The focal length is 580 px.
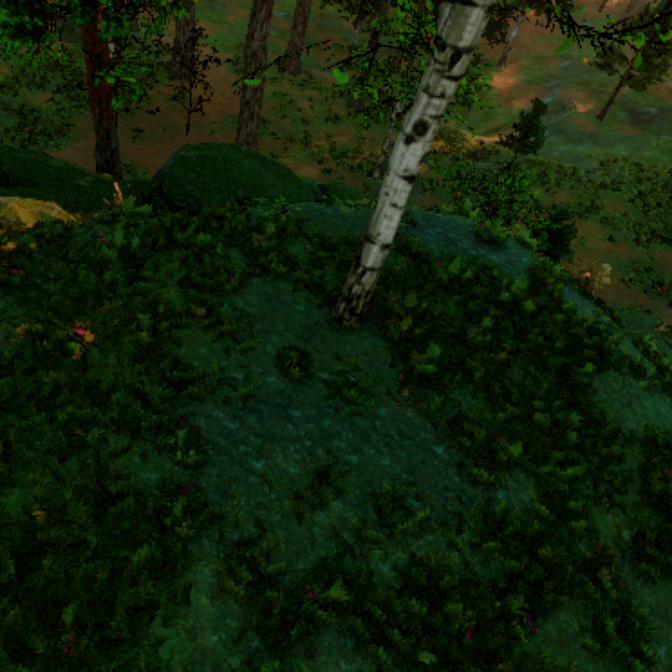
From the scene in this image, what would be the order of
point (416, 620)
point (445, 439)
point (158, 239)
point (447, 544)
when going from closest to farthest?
point (416, 620) → point (447, 544) → point (445, 439) → point (158, 239)

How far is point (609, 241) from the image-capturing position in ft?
90.0

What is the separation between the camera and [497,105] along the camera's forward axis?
4221 centimetres

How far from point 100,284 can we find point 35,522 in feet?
11.8

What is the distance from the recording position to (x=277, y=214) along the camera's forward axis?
10682 millimetres

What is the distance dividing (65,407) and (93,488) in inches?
43.0

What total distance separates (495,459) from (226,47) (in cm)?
3551

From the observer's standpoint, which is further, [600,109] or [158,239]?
[600,109]

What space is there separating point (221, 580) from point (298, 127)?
26519 millimetres

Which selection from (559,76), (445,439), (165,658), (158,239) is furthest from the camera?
(559,76)

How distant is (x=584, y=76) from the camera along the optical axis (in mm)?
44367

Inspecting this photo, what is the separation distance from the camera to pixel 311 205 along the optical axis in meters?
11.5

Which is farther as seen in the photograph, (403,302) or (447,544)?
(403,302)

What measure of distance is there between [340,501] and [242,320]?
285cm

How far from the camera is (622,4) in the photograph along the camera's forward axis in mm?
55300

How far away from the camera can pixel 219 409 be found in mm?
7473

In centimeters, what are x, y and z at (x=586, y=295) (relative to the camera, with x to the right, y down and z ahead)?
(507, -92, 1283)

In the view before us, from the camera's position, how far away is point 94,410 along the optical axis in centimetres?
687

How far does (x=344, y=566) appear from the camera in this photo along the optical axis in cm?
698

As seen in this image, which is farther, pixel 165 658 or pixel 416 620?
pixel 416 620

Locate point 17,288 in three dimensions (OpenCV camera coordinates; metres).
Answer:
(-4.60, -0.68, 7.74)

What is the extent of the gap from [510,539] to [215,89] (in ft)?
94.9

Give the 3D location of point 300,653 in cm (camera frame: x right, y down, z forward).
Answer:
(-41, 318, 623)
